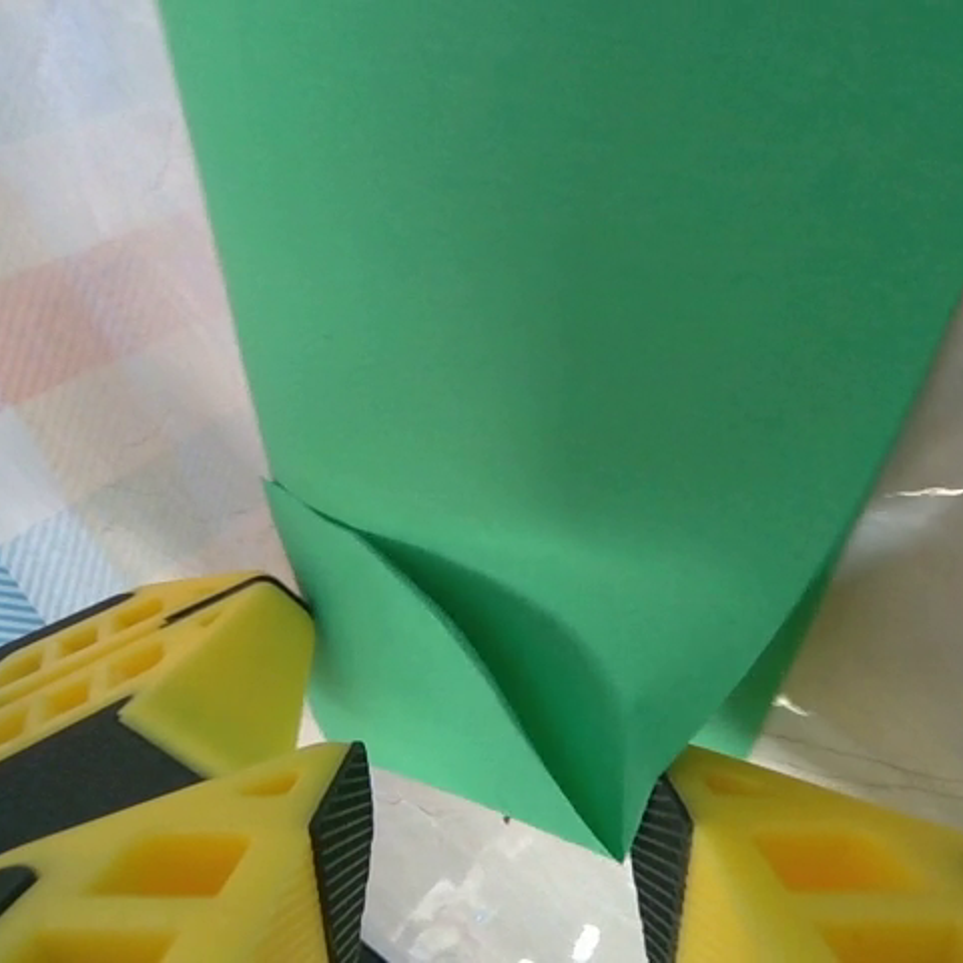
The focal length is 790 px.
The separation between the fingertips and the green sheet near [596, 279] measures 6 centimeters.
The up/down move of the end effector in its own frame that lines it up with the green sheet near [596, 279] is 6 centimeters up.
